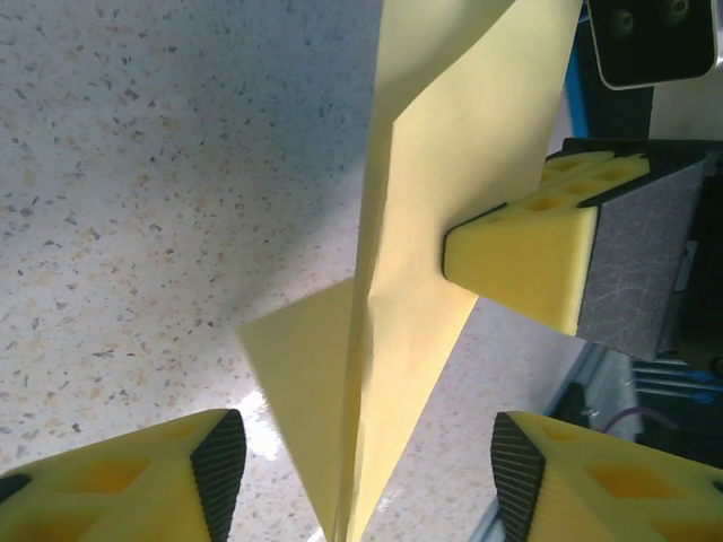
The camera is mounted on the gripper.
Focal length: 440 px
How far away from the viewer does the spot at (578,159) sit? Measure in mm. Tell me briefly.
That's 146 mm.

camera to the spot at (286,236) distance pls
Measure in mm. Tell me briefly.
Maybe 220 mm.

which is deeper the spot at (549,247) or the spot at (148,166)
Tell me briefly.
The spot at (148,166) lies farther out.

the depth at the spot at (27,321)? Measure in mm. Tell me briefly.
The depth is 144 mm.

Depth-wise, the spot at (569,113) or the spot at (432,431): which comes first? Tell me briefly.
The spot at (432,431) sits closer.

